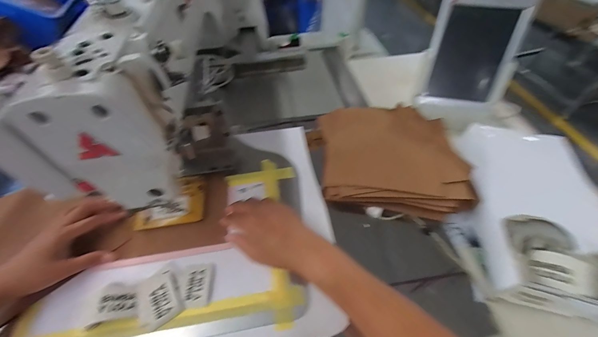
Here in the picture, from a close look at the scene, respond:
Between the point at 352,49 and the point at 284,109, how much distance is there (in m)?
0.502

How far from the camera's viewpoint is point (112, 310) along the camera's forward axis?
0.327m

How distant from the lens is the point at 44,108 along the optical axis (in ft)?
0.722

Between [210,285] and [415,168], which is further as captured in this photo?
[415,168]

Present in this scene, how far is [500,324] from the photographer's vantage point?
1.134ft

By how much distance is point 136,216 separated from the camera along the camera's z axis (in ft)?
1.357

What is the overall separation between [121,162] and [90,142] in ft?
0.110

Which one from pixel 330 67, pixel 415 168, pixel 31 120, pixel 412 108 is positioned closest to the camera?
pixel 31 120

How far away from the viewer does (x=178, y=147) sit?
334 millimetres

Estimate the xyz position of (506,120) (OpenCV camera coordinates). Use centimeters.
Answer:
(44.7, -10.3, 55.7)

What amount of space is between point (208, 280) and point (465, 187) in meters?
0.419

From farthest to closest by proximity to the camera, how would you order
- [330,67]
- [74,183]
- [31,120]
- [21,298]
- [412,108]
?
1. [330,67]
2. [412,108]
3. [21,298]
4. [74,183]
5. [31,120]

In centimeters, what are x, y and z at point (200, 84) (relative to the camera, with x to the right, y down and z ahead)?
(-19.4, -16.5, 50.9)

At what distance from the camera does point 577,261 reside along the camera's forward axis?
32.5 cm

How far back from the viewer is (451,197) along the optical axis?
1.331 ft

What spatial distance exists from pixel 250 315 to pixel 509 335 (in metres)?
0.339

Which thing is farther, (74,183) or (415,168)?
(415,168)

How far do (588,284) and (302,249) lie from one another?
1.119 feet

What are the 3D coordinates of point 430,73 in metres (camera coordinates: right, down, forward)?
(0.274, -0.199, 0.541)

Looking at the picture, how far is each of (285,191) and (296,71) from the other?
35.6 cm

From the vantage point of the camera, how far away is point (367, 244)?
1.319 feet

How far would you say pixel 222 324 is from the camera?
33.2 centimetres

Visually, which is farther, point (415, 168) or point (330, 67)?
point (330, 67)
